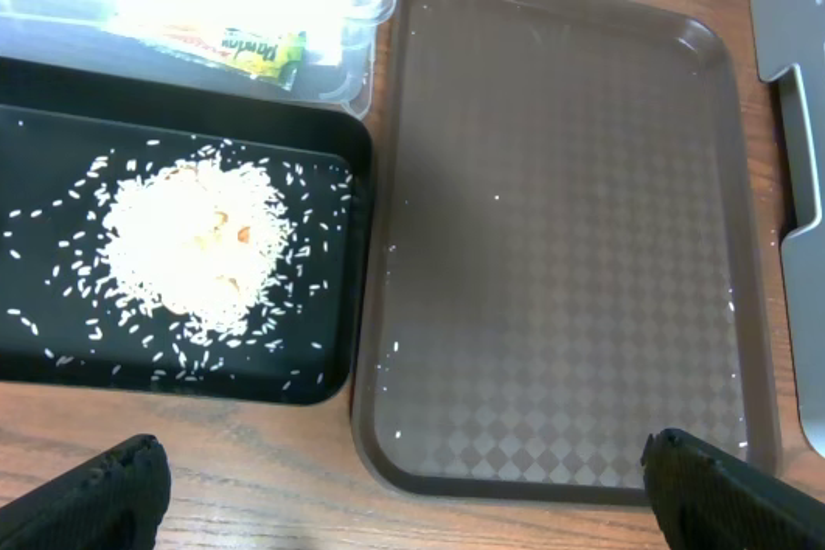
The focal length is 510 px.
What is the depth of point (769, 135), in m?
0.439
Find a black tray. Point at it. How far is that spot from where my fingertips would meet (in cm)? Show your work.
Where the fingertips would meet: pixel (398, 459), depth ≈ 9.5 cm
Black tray: pixel (14, 121), depth ≈ 32.6 cm
Ahead = object depth - fingertip depth = 32.6 - 9.5 = 23.1 cm
Right of the fingertips ≈ -25.3 cm
Down from the fingertips ≈ -13.7 cm
Straight-line distance = √(ahead² + right² + down²) = √(23.1² + (-25.3)² + (-13.7)²) = 36.9 cm
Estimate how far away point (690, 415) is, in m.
0.356
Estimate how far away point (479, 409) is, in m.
0.331
